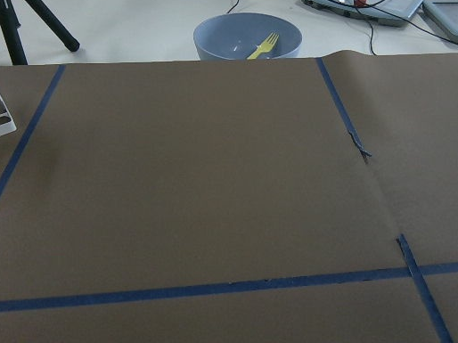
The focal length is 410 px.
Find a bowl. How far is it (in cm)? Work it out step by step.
Location: (232, 36)
Edges: (193, 37), (300, 34)
Apparent size = √((300 − 193)² + (37 − 34)²) = 107 px
Real size ≈ 19.4 cm
Depth = focal length × real size ÷ apparent size = 410 × 19.4 ÷ 107 = 74.3 cm
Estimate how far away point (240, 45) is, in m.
0.812
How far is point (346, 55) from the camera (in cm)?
67.3
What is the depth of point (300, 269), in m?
0.370
